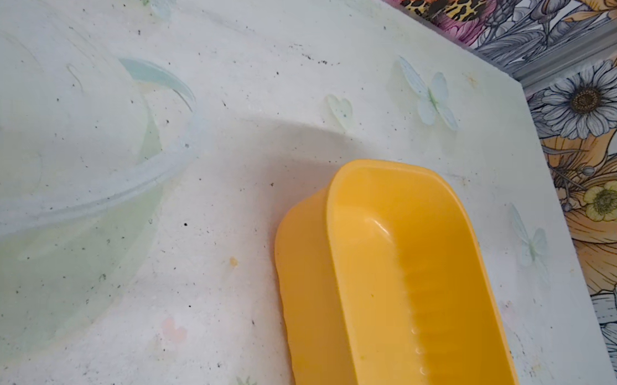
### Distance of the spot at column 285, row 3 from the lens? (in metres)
0.383 metres

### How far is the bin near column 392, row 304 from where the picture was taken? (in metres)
0.336 metres

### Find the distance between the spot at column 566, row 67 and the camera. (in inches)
30.4 inches

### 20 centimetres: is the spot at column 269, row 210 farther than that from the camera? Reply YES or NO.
YES

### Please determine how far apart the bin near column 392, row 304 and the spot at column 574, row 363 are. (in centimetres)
36.0 centimetres

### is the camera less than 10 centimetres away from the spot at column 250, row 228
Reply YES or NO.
NO

